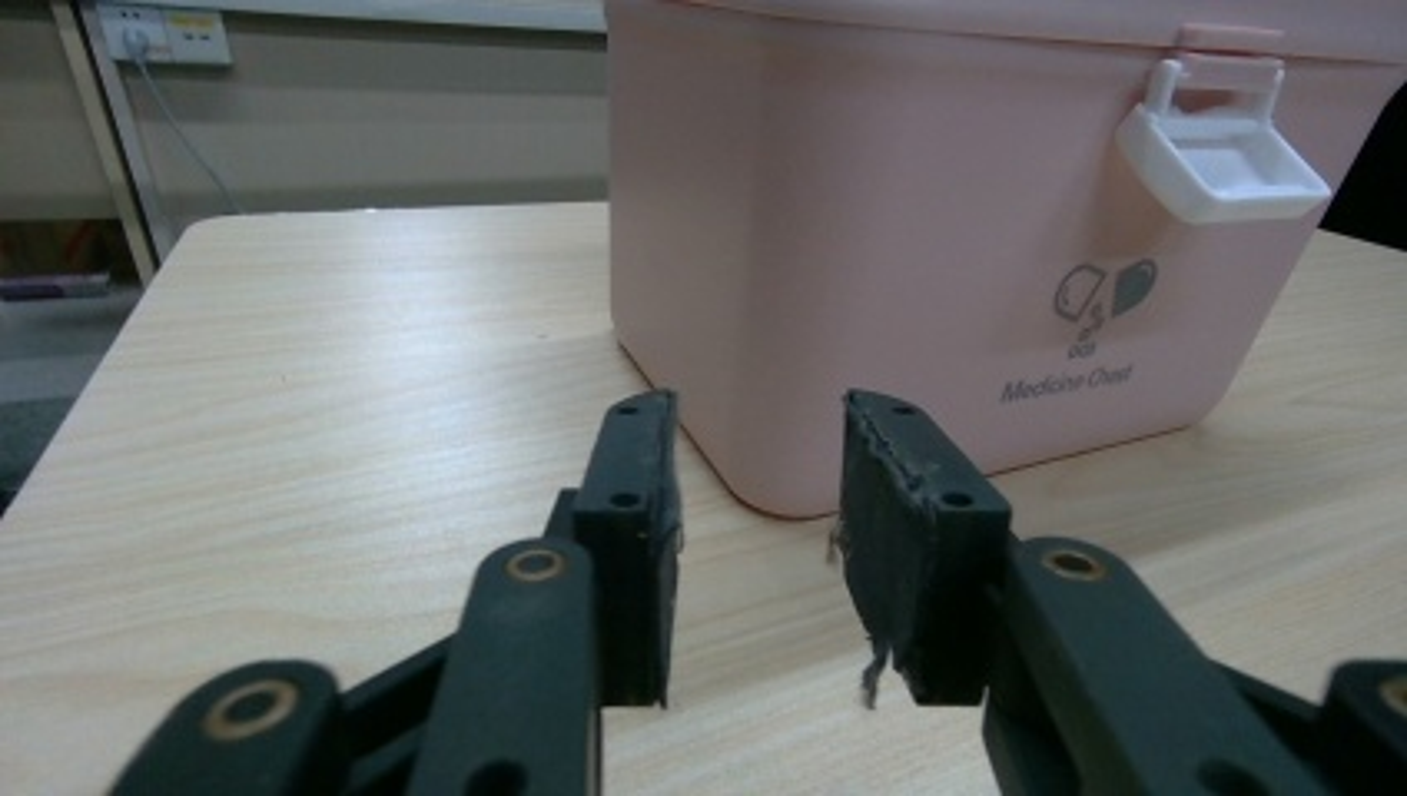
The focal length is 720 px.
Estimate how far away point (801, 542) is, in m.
0.199
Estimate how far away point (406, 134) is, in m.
1.407
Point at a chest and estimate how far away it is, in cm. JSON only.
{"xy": [897, 233], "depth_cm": 16.3}
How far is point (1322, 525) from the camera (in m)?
0.233
